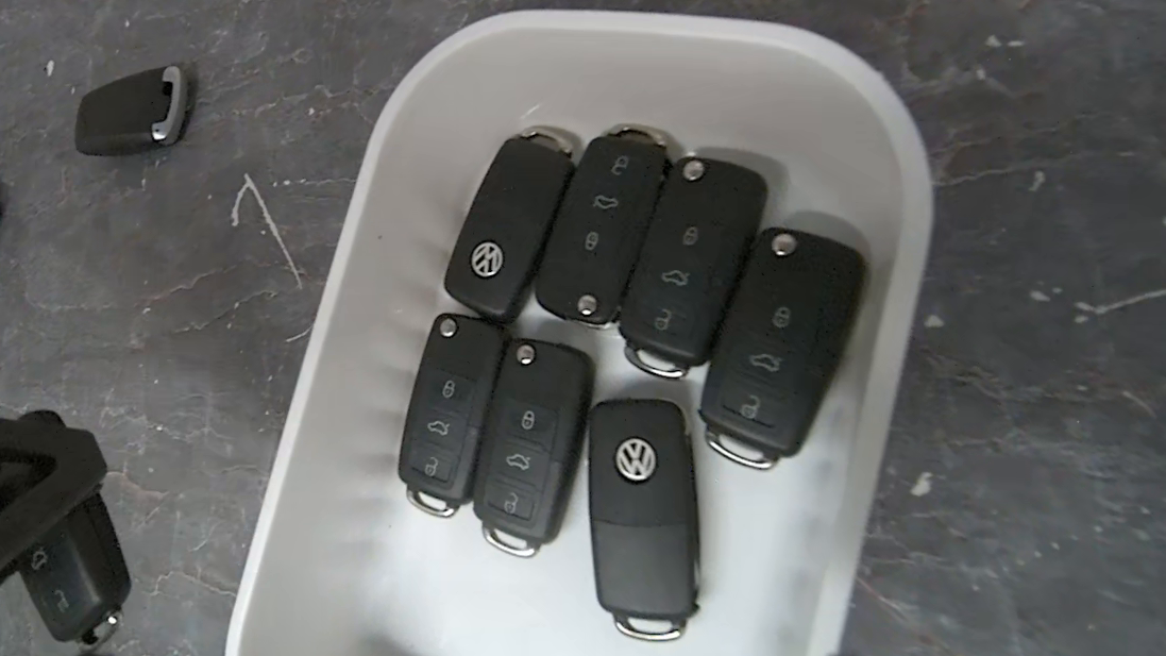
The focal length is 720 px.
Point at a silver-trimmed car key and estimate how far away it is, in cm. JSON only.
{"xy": [795, 302], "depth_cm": 21.6}
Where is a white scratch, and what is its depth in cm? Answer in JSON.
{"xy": [242, 196], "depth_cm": 35.8}
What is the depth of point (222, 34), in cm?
38.8
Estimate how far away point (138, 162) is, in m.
0.399
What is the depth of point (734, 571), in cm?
22.5
